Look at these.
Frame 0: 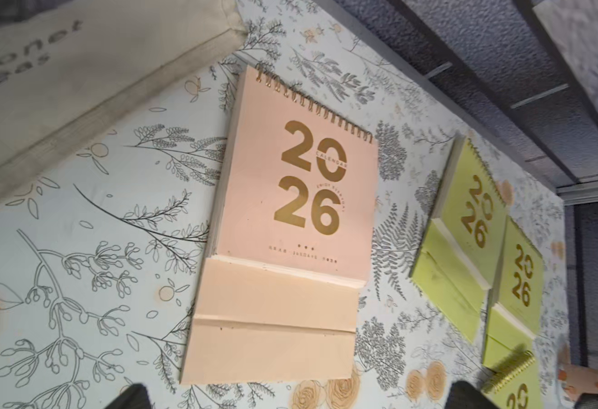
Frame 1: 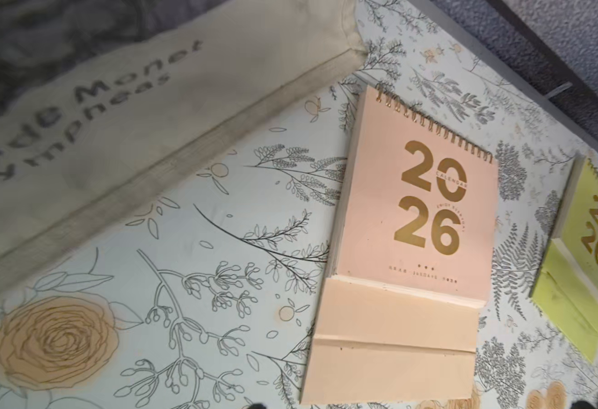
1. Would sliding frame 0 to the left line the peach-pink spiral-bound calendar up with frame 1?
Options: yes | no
no
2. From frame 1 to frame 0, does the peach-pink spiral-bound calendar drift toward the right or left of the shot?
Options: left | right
left
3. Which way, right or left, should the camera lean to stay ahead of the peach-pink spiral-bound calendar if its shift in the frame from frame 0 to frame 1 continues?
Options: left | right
right
